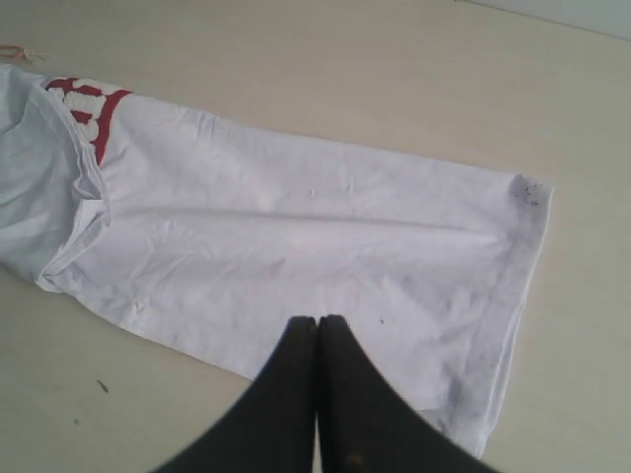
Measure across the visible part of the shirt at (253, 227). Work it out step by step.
True size ≈ 21.8 cm
Edge pixels: (218, 366), (277, 133)
Apparent size = √((277 − 218)² + (366 − 133)²) = 240 px
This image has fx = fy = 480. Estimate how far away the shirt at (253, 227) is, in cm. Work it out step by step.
Depth = focal length × true size ÷ apparent size = 480 × 21.8 ÷ 240 = 43.6 cm
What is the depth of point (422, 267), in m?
0.40
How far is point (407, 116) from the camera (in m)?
0.46
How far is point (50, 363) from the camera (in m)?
0.41
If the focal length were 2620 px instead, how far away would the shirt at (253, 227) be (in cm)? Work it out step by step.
Depth = focal length × true size ÷ apparent size = 2620 × 21.8 ÷ 240 = 238.0 cm
